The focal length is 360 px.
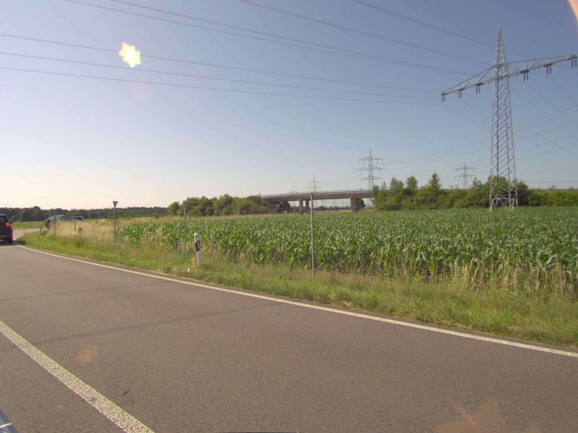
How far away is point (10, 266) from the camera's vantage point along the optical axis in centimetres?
1113

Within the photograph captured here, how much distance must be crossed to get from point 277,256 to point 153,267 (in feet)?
14.3

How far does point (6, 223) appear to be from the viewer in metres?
18.5

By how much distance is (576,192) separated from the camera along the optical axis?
83586 mm

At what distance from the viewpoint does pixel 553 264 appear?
894 centimetres

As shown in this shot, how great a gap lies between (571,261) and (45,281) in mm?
12621

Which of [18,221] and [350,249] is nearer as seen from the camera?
[350,249]

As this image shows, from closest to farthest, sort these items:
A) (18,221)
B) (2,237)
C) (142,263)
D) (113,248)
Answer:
(142,263) → (113,248) → (2,237) → (18,221)

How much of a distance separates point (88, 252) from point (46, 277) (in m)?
5.83

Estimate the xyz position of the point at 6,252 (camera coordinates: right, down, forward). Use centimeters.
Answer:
(-1341, 165, 1612)

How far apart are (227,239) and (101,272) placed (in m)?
7.33

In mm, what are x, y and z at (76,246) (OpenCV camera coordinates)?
(-10076, 1370, 16368)

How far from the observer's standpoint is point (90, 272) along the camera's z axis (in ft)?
32.4

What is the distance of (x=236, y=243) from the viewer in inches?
592

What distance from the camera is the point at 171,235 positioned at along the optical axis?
18.6 m

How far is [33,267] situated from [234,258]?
6854 millimetres

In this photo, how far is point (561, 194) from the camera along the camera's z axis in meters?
84.1

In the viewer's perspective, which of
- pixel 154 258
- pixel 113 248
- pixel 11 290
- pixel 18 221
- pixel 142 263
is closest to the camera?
pixel 11 290

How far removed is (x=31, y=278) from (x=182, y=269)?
3869 mm

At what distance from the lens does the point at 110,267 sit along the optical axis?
35.9 feet

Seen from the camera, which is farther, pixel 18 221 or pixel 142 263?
pixel 18 221

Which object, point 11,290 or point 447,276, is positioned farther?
point 447,276

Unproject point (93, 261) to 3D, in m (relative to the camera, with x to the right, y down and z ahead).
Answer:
(-6.99, 1.56, 12.40)
